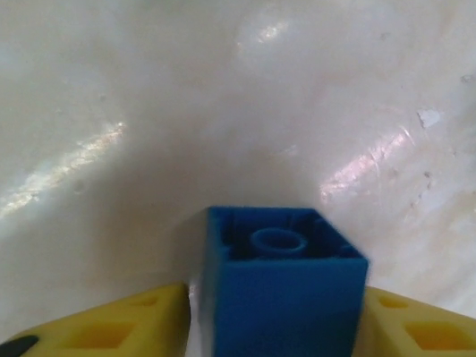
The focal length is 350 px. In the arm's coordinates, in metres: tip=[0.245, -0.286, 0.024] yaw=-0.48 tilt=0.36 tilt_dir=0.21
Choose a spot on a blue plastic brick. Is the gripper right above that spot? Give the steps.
Blue plastic brick: pixel (283, 286)
Going straight down, the gripper lands at: (269, 302)
Gap right in the picture ≈ -0.002 m
Gap up in the picture ≈ 0.016 m
Picture right, in the arm's axes = (cos(yaw), sin(yaw)) = (cos(-0.48), sin(-0.48)) = (0.887, -0.462)
Picture up, in the arm's axes = (-sin(yaw), cos(yaw)) = (0.462, 0.887)
Move = gap right × picture right + gap up × picture up = -0.002 × (0.887, -0.462) + 0.016 × (0.462, 0.887) = (0.006, 0.015) m
New position = tip + move = (0.245, -0.286) + (0.006, 0.015) = (0.251, -0.271) m
Distance to move = √(0.006² + 0.015²) = 0.016 m
Lined up (within 0.02 m)? 0.016 < 0.02, so yes
